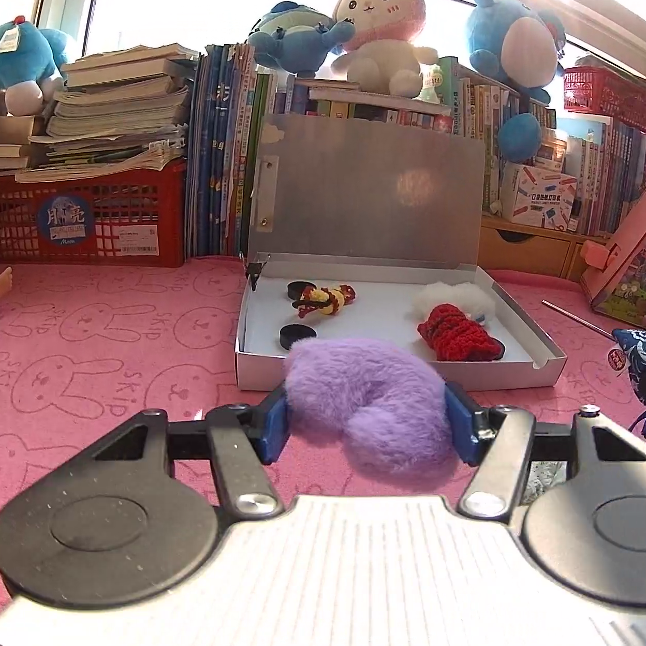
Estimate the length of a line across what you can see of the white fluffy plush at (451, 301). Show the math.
Actual span ~ 9.2 cm
Edges: (413, 301), (494, 303)
Span in the image = sqrt((494 - 413)**2 + (303 - 301)**2) = 81 px
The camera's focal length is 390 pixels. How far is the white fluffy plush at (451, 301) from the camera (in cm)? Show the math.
Distance from the camera = focal length * actual span / span in the image = 390 * 9.2 / 81 = 44.3 cm
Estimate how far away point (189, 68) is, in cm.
39.6
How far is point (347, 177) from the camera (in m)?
0.495
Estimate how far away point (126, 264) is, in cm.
45.4
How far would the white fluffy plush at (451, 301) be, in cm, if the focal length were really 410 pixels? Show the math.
Distance from the camera = focal length * actual span / span in the image = 410 * 9.2 / 81 = 46.6 cm
